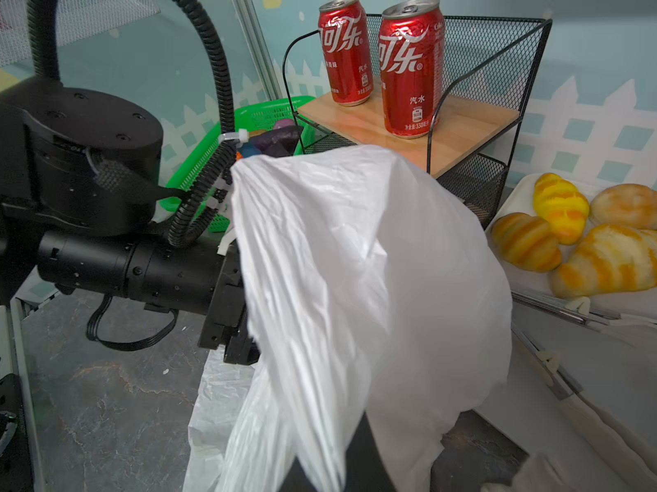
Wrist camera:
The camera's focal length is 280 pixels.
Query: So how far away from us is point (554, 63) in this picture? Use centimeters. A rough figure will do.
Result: 35 cm
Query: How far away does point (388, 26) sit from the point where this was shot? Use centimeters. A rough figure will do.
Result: 25 cm
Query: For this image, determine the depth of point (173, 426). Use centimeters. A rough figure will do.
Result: 35 cm
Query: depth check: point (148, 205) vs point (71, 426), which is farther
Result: point (71, 426)
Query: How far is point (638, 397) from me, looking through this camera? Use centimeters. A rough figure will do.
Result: 25 cm
